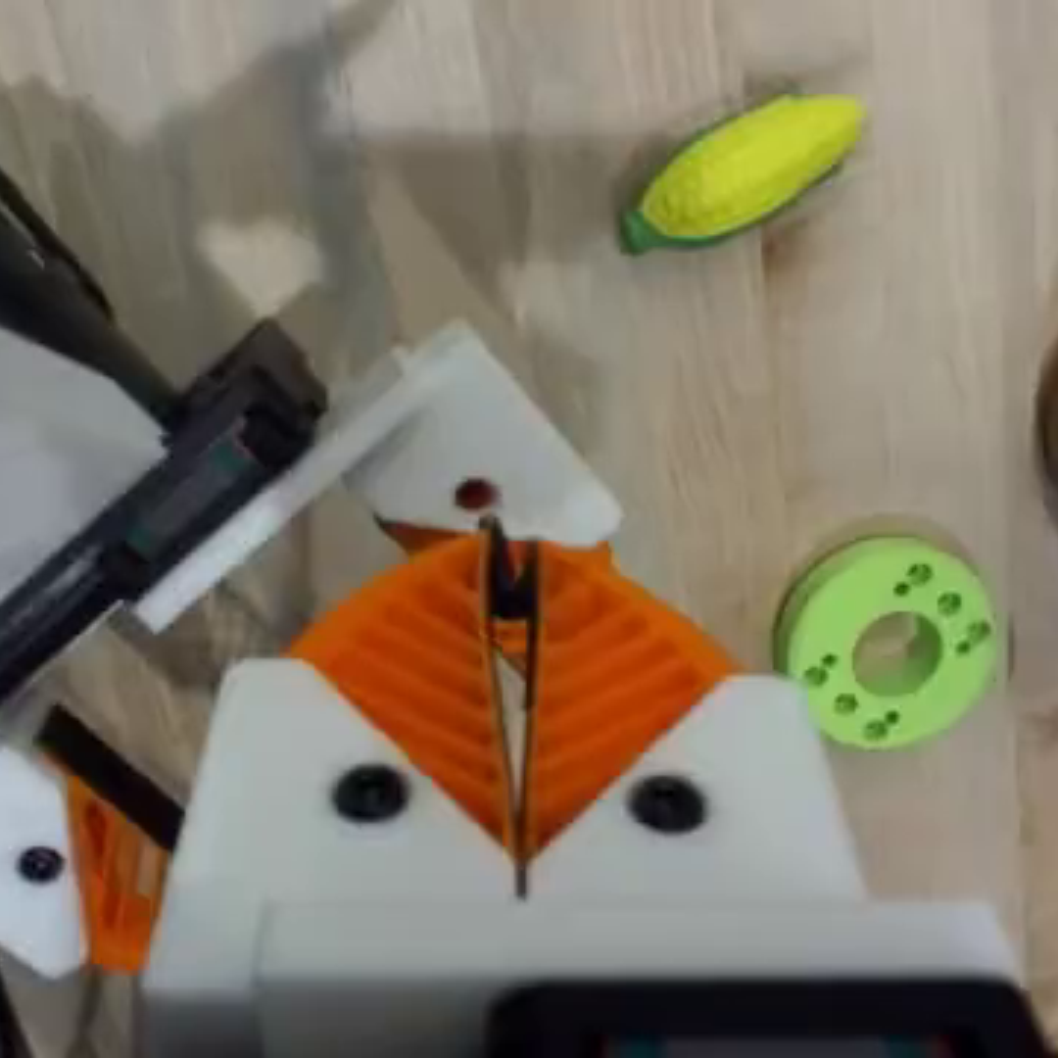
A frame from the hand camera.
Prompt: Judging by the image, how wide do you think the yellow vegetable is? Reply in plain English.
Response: The span of the yellow vegetable from edge to edge is 4 centimetres.

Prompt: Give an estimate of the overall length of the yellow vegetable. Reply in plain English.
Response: Along its longest axis, the yellow vegetable measures 9 centimetres.

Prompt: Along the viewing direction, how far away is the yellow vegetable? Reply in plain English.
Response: From the lens, the yellow vegetable is about 36 centimetres away.

